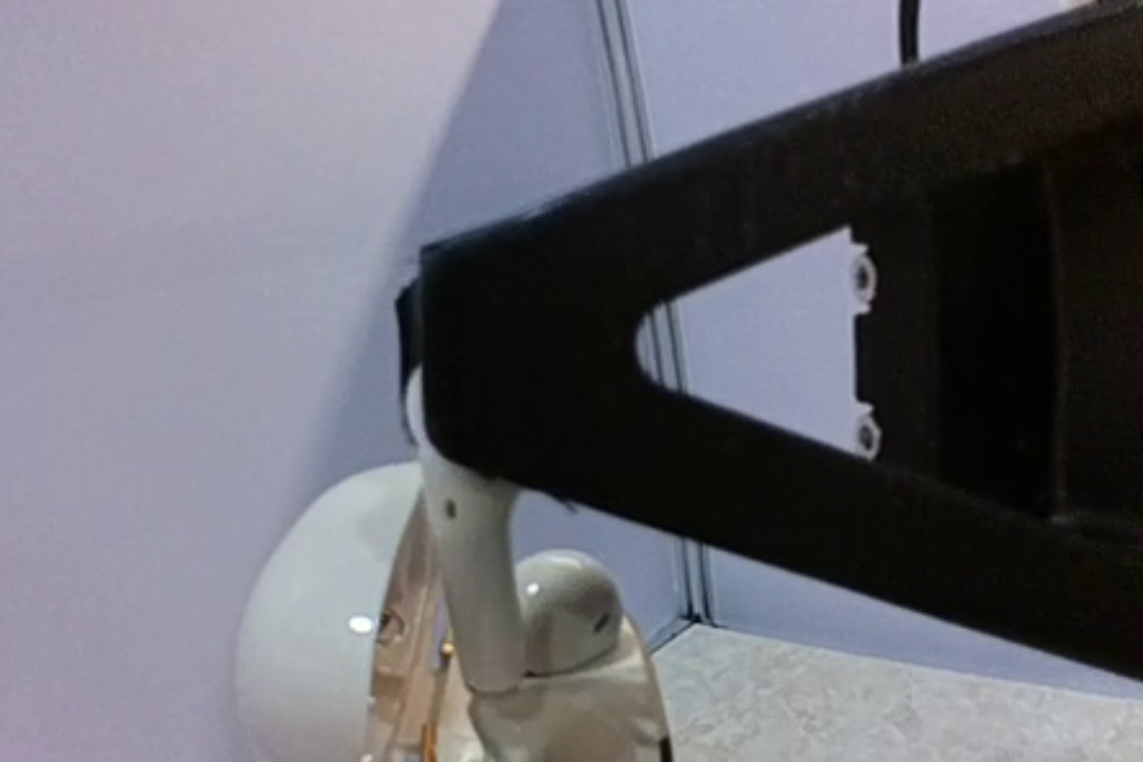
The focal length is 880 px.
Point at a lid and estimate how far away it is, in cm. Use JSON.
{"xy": [335, 683], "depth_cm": 7.2}
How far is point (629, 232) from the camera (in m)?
0.062
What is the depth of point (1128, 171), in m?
0.060
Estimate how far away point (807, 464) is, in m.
0.063
